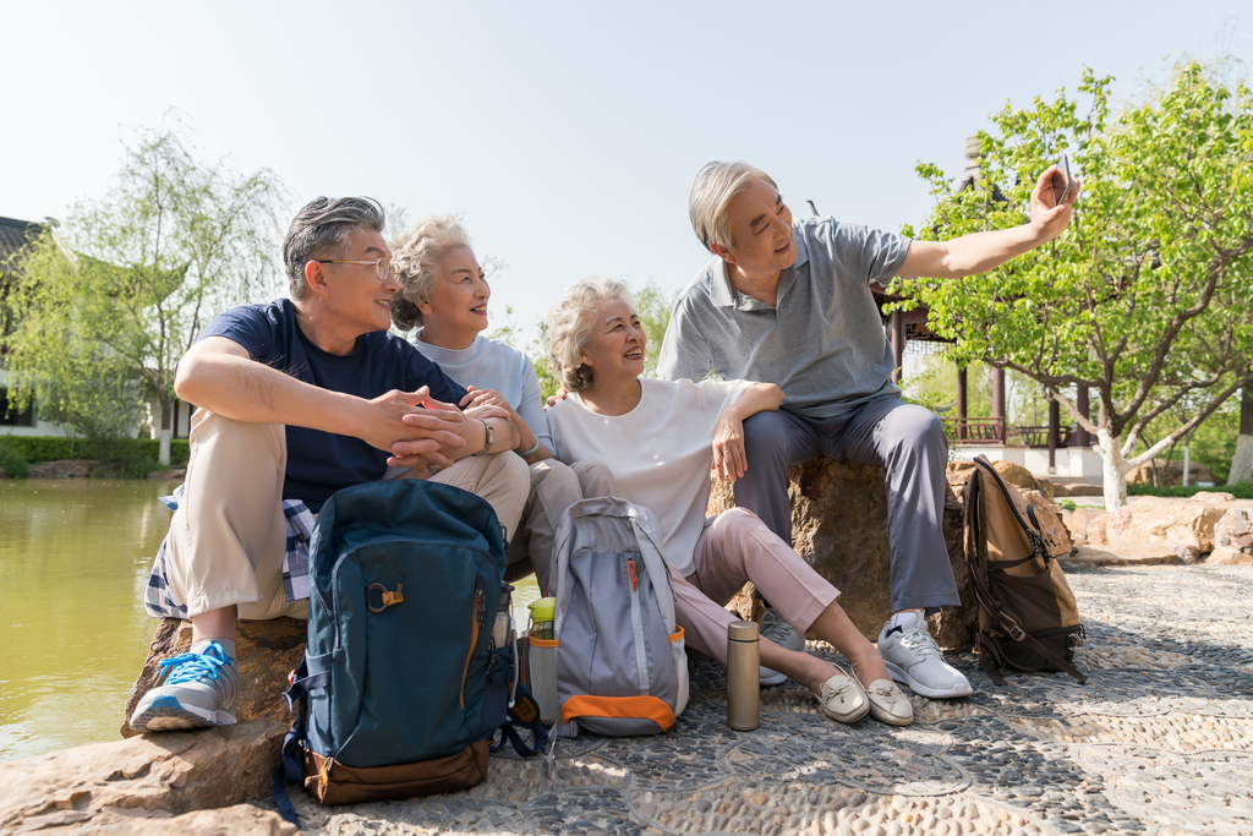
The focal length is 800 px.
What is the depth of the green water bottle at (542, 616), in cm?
207.8
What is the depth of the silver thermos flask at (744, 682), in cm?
209.8
